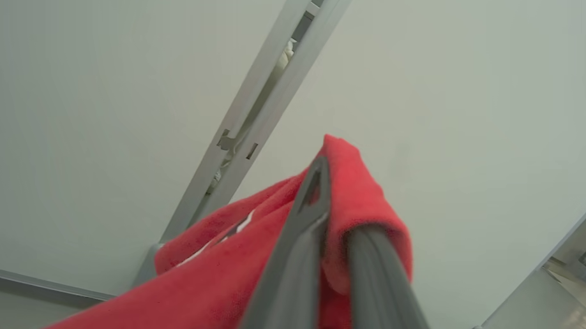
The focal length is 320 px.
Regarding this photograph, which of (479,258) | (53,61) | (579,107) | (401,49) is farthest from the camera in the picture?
(479,258)

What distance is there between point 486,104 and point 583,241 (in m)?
4.15

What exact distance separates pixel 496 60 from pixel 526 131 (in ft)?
0.73

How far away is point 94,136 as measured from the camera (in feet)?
1.73

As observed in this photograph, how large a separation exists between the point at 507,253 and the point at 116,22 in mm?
1092

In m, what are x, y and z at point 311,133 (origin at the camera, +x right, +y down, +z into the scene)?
(0.038, -0.061, 0.611)

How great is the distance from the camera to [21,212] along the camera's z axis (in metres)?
0.56

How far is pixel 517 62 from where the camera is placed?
2.006ft

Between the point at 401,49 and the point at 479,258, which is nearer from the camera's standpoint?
the point at 401,49

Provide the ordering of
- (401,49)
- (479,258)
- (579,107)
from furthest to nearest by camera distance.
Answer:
(479,258)
(579,107)
(401,49)

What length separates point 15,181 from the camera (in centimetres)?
53.5

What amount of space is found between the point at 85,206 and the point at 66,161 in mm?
87

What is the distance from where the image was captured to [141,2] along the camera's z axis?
46.1 cm

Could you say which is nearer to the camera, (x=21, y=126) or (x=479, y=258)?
(x=21, y=126)

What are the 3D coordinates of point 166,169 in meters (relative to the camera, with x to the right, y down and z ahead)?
(-0.222, 0.008, 0.578)

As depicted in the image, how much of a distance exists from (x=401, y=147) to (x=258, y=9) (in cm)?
39.8

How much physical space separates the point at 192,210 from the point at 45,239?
24.9cm

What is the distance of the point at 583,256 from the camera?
338.4cm

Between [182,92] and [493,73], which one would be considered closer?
[182,92]

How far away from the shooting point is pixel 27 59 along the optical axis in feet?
1.52

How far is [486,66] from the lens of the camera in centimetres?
60.7

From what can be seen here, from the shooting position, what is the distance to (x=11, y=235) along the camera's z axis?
1.876ft

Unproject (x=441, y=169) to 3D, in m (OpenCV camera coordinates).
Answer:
(0.347, 0.014, 0.707)
